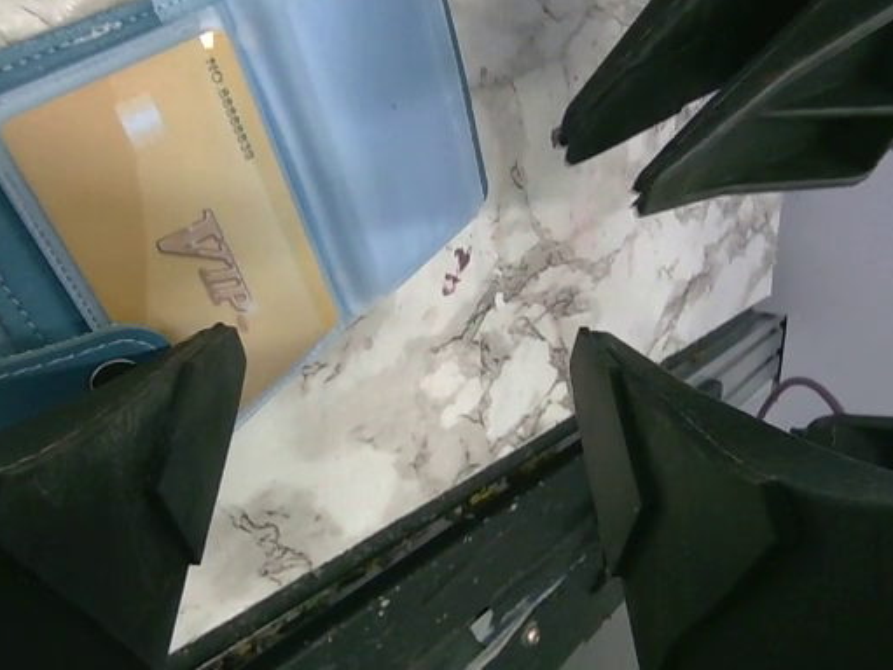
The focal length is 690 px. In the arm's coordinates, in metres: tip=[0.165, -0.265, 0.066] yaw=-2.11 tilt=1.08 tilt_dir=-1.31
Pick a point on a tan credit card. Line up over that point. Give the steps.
Tan credit card: at (152, 172)
Where the gripper would land: (272, 312)
Offset right in the image ≈ -0.029 m
Offset up in the image ≈ 0.037 m
Image right, in the arm's axes = (cos(yaw), sin(yaw)) = (cos(-2.11), sin(-2.11)) = (-0.513, -0.858)
Image up, in the arm's axes = (-sin(yaw), cos(yaw)) = (0.858, -0.513)
Move = offset right · image right + offset up · image up = -0.029 · (-0.513, -0.858) + 0.037 · (0.858, -0.513) = (0.047, 0.006) m
Target = tip + move = (0.165, -0.265) + (0.047, 0.006) = (0.212, -0.259) m
Length of the move = √(0.047² + 0.006²) = 0.047 m
Already lined up (within 0.02 m)? 0.047 ≥ 0.02, so no
